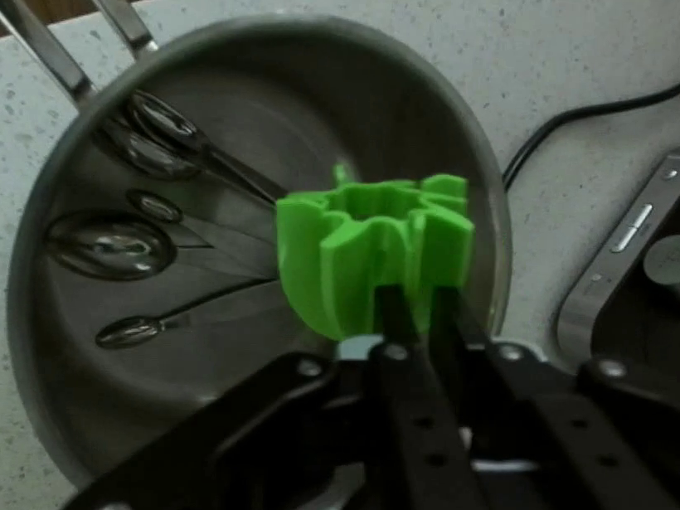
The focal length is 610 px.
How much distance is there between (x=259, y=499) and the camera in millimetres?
105

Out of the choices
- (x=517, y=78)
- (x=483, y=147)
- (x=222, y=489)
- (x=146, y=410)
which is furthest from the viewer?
(x=517, y=78)

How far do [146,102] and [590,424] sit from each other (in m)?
0.199

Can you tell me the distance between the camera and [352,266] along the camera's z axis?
16.3 cm

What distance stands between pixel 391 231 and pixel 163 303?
0.488 feet

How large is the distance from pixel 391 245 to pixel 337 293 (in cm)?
1.9

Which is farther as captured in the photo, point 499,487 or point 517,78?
point 517,78

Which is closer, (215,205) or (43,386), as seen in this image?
(43,386)

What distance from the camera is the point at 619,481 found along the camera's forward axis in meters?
0.085

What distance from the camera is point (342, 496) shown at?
224 mm

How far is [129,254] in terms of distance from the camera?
256mm

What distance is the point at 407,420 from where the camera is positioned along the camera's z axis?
98 mm

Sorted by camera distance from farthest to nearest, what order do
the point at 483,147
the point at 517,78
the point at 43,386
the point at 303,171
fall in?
1. the point at 517,78
2. the point at 303,171
3. the point at 483,147
4. the point at 43,386

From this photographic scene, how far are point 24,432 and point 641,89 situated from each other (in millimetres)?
412

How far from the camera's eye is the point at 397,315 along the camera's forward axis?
14.9cm

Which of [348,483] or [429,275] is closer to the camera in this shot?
[429,275]

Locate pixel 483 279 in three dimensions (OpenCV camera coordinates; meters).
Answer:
(0.057, 0.010, 0.246)

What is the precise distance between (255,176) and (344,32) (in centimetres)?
10.0

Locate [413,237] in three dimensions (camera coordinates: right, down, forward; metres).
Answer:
(0.019, -0.005, 0.160)

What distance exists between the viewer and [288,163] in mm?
286

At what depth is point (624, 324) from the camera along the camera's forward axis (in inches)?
15.94

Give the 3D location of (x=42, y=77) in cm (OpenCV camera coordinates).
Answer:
(-11.7, -7.0, 23.4)

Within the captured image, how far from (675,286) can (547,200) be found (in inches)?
3.93
